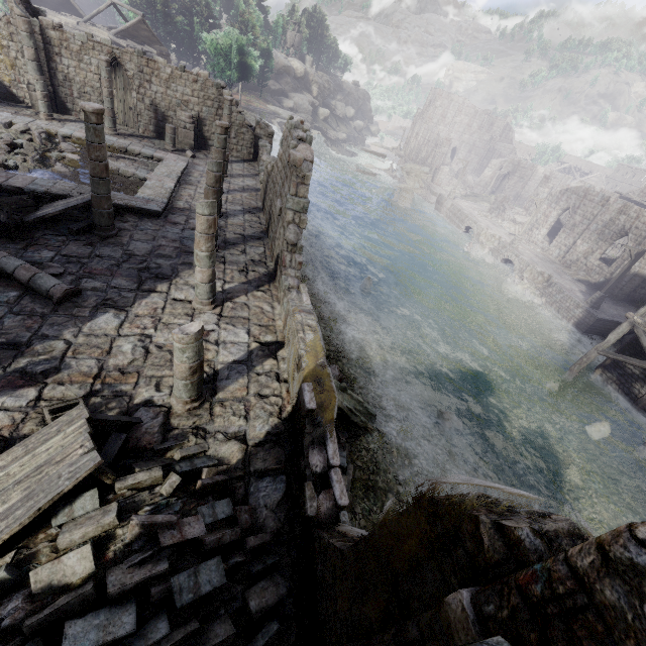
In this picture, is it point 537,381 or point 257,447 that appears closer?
point 257,447

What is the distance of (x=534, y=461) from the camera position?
1323cm

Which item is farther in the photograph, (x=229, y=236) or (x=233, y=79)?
(x=233, y=79)

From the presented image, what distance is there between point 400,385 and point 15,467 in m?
12.4

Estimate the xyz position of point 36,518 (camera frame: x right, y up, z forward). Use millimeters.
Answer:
(-4374, -2986, 4938)

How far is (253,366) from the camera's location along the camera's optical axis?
8.70 m

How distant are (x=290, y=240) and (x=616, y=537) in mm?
10599

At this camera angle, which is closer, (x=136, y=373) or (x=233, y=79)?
(x=136, y=373)

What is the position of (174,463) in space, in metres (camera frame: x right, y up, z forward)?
(-2.79, -2.64, 6.05)

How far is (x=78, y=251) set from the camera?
34.2ft

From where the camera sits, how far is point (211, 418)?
7211mm

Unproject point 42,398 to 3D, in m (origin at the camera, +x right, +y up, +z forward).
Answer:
(-5.67, -1.52, 6.54)

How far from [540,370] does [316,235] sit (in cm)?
1735

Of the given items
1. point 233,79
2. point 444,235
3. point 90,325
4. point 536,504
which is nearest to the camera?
point 90,325

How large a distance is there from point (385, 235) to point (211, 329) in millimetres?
25033

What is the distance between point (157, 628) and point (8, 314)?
7830mm

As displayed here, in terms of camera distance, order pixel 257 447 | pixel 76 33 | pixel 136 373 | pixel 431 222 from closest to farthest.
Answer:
1. pixel 257 447
2. pixel 136 373
3. pixel 76 33
4. pixel 431 222

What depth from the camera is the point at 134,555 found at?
14.9 ft

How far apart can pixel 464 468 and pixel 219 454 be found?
30.6 ft

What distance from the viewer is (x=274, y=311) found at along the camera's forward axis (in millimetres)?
10820

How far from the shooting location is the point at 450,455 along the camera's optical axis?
12.1 meters

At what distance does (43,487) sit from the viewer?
4723 mm

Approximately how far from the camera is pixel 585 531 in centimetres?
210
